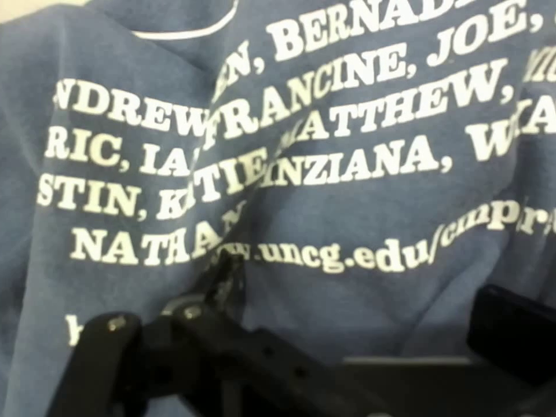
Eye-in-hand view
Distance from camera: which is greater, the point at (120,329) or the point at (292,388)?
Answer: The point at (120,329) is the more distant one.
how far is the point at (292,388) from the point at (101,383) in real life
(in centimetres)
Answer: Straight line: 3.9 cm.
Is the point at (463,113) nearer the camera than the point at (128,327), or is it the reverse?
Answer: It's the point at (128,327).
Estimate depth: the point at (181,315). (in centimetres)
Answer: 11.2 cm or so.
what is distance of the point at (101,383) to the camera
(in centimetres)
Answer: Maybe 8.7 cm.
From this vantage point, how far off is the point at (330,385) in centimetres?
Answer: Roughly 7.9 cm.
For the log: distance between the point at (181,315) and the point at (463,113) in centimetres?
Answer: About 9.8 cm.
